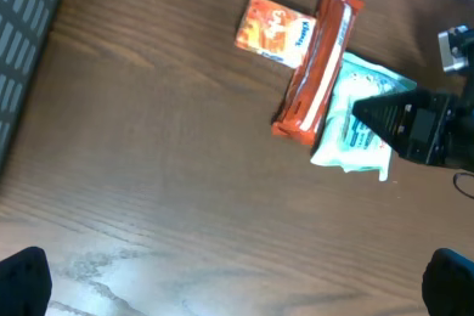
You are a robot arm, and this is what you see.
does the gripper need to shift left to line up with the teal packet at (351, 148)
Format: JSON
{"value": false}
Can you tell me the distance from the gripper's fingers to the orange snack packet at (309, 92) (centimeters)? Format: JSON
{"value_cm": 34.6}
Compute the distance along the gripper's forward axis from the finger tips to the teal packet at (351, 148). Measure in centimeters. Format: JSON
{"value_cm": 30.4}
